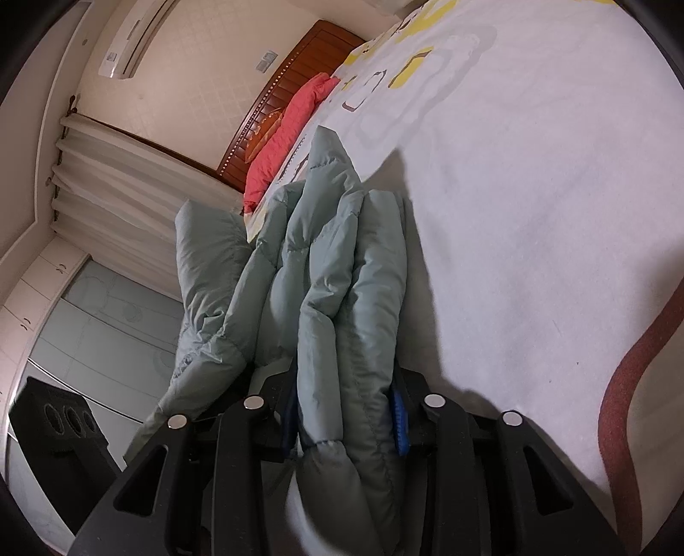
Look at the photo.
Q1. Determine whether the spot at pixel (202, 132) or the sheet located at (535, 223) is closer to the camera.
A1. sheet located at (535, 223)

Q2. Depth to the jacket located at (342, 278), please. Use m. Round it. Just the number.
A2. 0.11

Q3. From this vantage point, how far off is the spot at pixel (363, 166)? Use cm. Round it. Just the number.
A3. 24

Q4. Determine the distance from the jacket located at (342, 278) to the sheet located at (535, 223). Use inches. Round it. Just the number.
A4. 3

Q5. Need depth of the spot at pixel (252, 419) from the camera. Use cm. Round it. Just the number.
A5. 7

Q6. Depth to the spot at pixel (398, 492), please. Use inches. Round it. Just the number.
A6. 3

